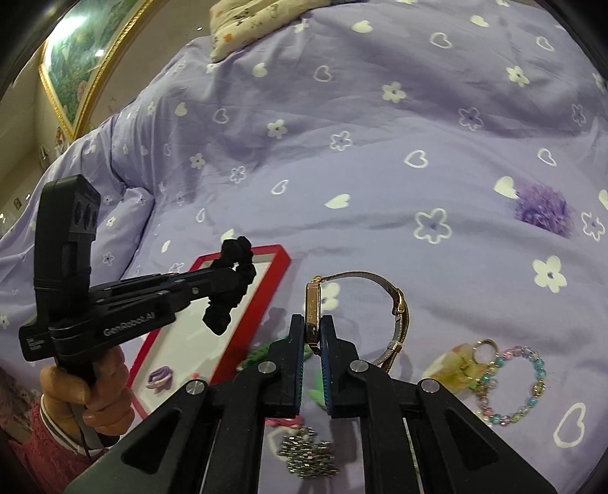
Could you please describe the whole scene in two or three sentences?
A purple cover printed with hearts and flowers is spread out, with a beaded bracelet, a fluffy purple item and a white tray with a red rim on it. Two black grippers are in view, one holding a watch and the other, held by a person's hand, gripping a black scrunchie. A picture in a gold frame hangs in the background at the upper left.
Does the surface at <434, 232> lie beyond 400 millimetres of the camera?
No.
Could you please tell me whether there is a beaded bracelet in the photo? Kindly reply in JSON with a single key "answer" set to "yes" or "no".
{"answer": "yes"}
Quick one: the watch at <314, 308> nearer the lens than the scrunchie at <232, 289>?
Yes.
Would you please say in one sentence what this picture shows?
A gripper holds a wristwatch over a purple bedspread, while a hand at the left holds another gripper with a black scrunchie in its jaws.
